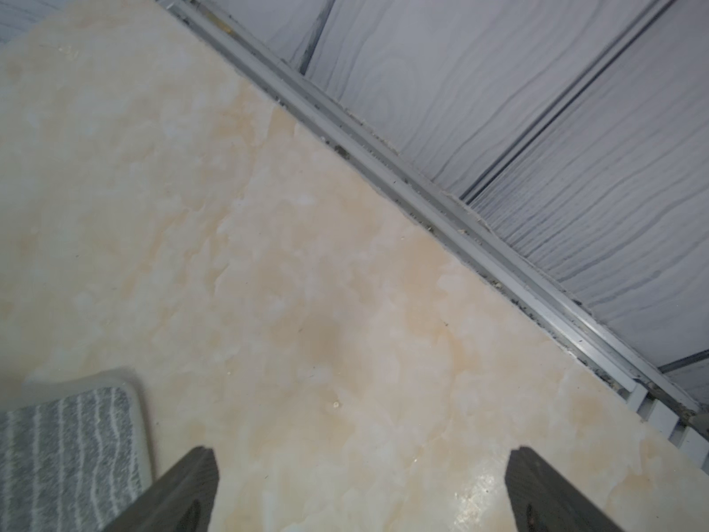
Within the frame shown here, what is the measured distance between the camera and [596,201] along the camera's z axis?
211 mm

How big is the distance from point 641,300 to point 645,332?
36 millimetres

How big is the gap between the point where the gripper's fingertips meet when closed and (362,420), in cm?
12.8

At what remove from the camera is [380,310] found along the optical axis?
0.23 meters

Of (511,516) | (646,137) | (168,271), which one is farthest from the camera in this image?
(168,271)

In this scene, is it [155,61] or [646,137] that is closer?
[646,137]

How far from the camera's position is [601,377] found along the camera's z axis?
228 mm

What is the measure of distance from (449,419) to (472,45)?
243mm

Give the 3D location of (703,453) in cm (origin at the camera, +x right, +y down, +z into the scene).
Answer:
(26.8, 13.3, 20.6)

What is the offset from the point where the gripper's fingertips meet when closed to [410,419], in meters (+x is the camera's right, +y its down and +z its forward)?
(0.034, 0.049, 0.117)

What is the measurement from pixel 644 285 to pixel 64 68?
0.54 meters

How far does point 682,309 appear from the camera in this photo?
214 mm

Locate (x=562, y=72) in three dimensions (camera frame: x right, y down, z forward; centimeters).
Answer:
(12.6, -10.9, 17.7)

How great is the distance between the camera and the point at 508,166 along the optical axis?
0.24 meters

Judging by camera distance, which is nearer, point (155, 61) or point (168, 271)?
point (168, 271)

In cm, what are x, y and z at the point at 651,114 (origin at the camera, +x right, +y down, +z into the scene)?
(16.7, -7.9, 16.1)

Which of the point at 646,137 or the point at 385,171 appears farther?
the point at 385,171

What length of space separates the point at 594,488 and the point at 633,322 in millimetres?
137

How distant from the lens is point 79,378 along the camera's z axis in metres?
0.22

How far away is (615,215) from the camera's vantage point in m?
0.21

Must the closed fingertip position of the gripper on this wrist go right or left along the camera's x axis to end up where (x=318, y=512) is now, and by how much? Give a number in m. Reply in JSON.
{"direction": "left", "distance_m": 0.030}

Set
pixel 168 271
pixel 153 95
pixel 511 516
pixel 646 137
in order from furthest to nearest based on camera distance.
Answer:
pixel 153 95
pixel 168 271
pixel 511 516
pixel 646 137

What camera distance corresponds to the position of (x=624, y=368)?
0.797ft

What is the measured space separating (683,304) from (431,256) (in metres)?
0.19

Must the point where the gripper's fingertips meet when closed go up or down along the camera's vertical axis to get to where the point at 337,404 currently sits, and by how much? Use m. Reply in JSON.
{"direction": "down", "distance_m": 0.040}

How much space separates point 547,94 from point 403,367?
0.20m

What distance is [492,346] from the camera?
222 millimetres
